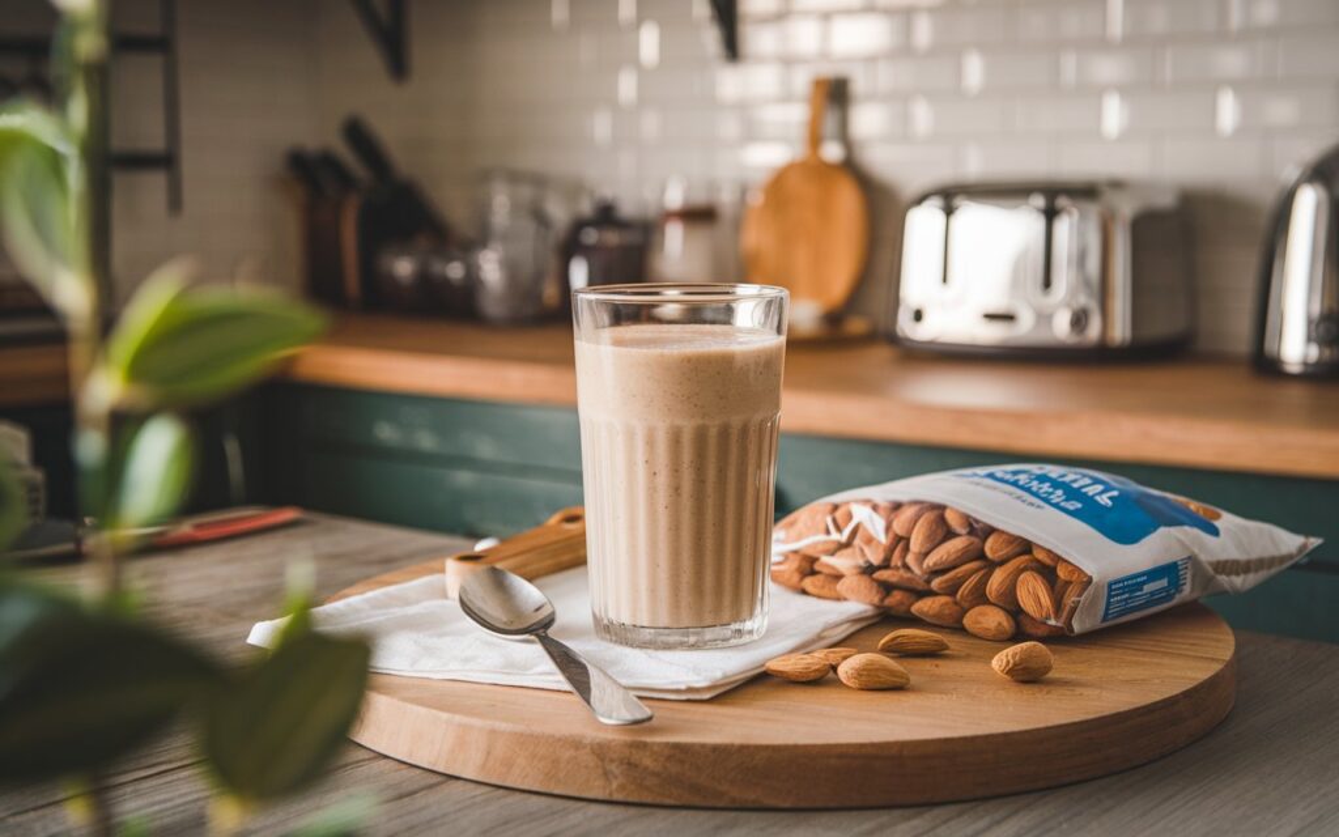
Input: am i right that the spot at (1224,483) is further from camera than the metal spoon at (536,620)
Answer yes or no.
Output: yes
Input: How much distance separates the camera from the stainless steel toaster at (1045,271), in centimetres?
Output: 190.5 cm
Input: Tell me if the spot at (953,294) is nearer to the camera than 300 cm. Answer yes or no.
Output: yes
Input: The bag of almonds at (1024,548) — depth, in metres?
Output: 0.934 m
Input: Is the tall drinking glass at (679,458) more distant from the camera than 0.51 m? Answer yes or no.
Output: yes
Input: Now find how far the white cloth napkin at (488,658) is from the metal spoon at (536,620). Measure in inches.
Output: 1.6 in
